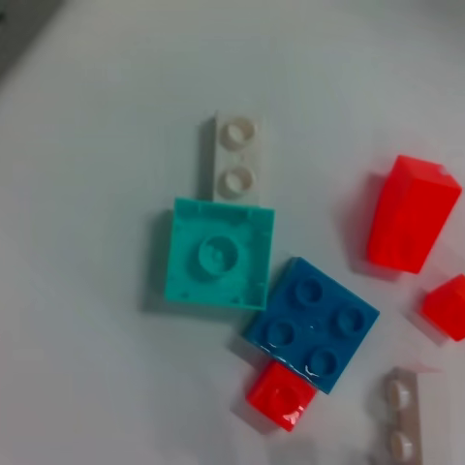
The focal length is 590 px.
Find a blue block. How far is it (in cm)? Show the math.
Position in the image: (311, 323)
Edges: (268, 296), (353, 353)
Apparent span = √((353 - 268)² + (353 - 296)²) = 102 px
True span ≈ 3.2 cm
Distance = focal length × true span / apparent span = 590 × 3.2 / 102 = 18.5 cm
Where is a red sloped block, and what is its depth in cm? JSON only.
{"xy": [411, 212], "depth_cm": 18.2}
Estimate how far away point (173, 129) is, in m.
0.196
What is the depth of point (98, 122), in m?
0.194
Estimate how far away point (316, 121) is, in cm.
20.0
